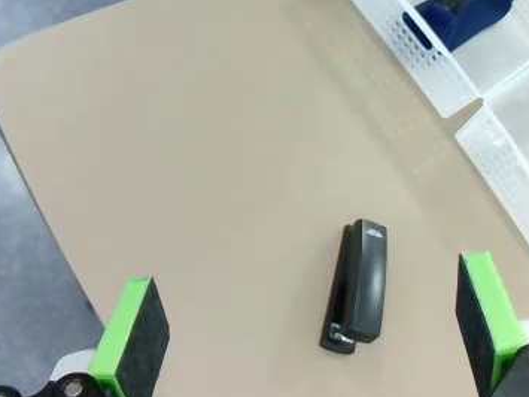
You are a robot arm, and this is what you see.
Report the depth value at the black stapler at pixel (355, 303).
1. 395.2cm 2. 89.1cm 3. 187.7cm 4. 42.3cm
4
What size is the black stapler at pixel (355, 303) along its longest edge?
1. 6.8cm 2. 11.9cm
2
